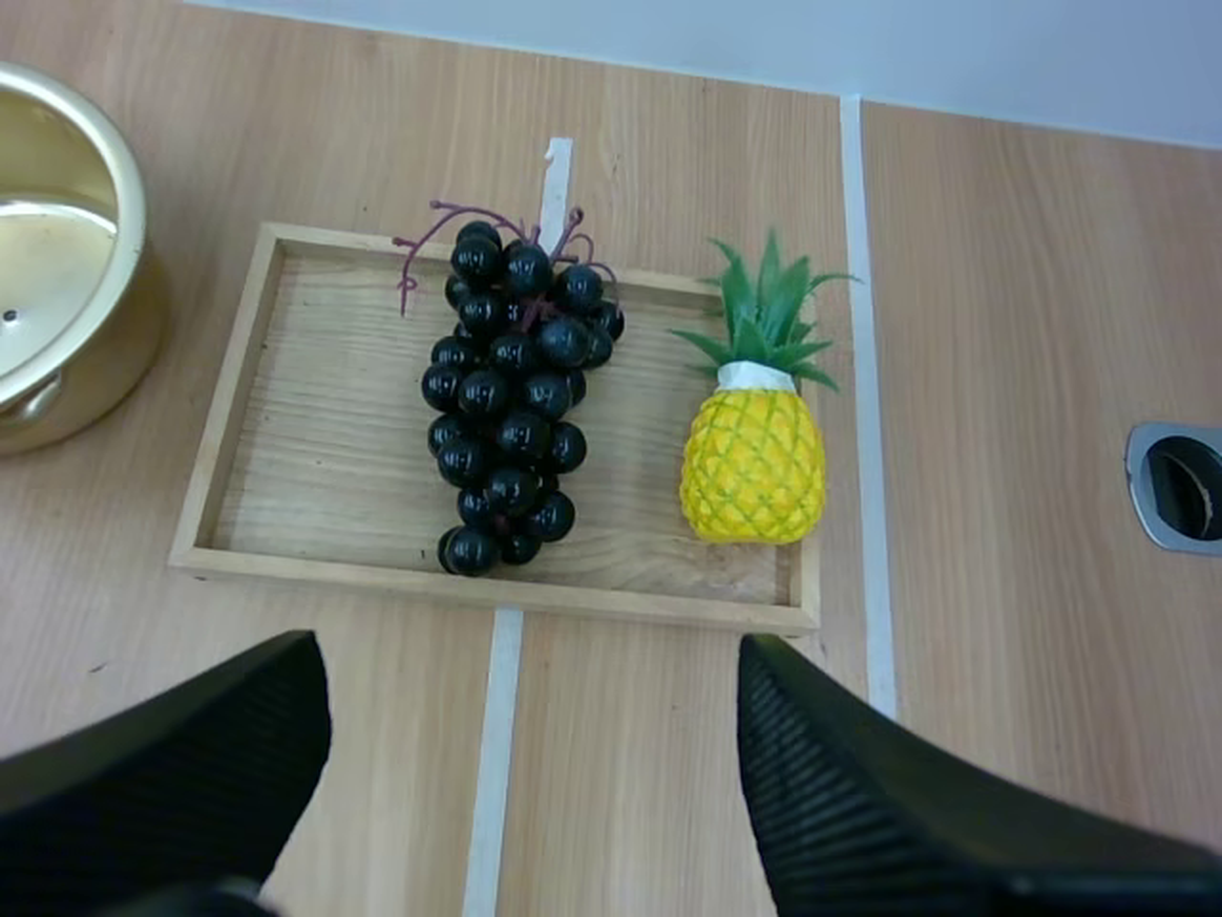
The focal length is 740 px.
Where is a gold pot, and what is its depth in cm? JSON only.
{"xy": [83, 314], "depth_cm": 26.0}
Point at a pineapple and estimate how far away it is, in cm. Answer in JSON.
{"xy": [753, 486], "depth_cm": 27.9}
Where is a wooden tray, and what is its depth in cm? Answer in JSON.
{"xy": [316, 482], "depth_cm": 31.6}
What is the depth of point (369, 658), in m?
0.30
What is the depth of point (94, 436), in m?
0.32
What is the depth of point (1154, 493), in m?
0.37
